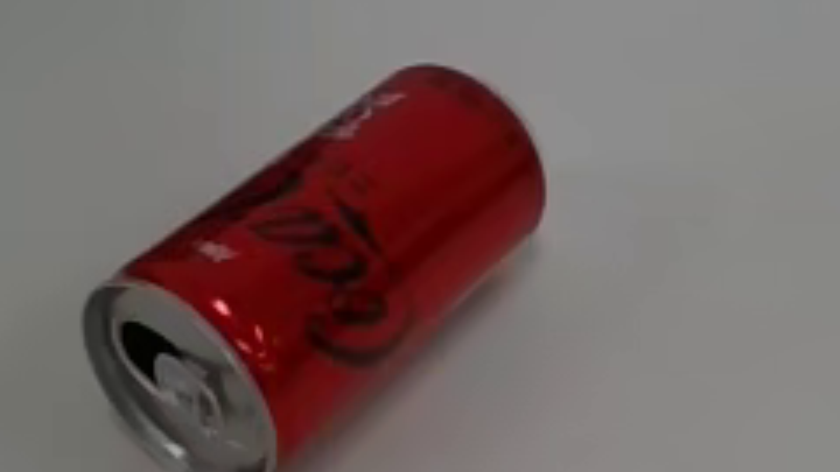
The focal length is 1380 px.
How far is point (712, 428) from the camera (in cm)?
30.0
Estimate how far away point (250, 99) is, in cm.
41.5
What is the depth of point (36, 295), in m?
0.345
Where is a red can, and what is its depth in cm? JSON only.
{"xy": [232, 344], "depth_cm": 25.9}
